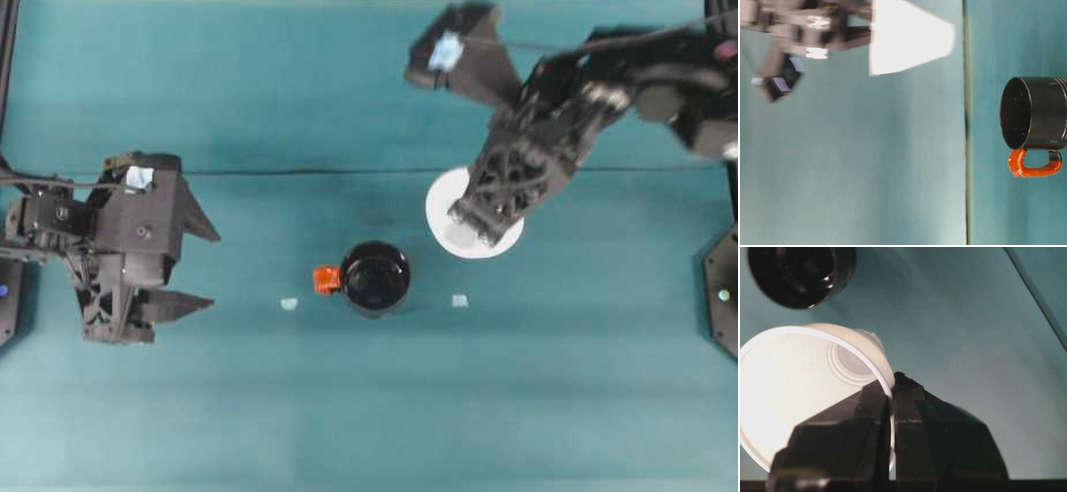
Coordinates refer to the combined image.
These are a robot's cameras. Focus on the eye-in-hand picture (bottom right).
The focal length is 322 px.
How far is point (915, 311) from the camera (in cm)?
31.3
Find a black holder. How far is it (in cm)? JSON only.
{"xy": [799, 273], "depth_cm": 29.8}
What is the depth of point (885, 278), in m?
0.303
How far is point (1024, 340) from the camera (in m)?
0.314
